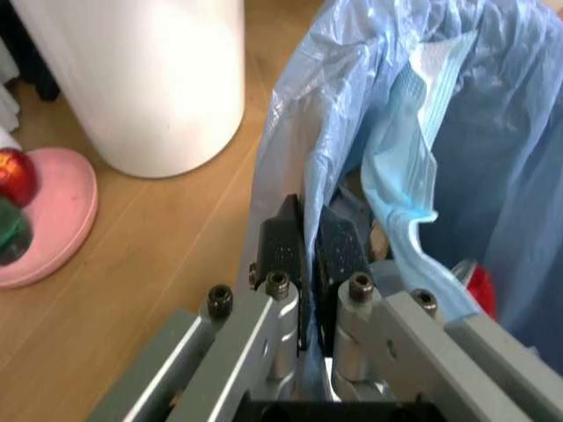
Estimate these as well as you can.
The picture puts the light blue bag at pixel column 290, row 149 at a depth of 14 centimetres.
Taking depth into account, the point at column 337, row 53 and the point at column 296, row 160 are 4 centimetres apart.
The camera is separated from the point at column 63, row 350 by 40 centimetres.
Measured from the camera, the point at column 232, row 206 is 52 centimetres away.
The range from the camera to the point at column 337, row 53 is 14 centimetres.
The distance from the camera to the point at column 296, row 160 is 14 centimetres.
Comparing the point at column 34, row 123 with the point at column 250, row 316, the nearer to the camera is the point at column 250, row 316.
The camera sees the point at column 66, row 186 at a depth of 49 centimetres.
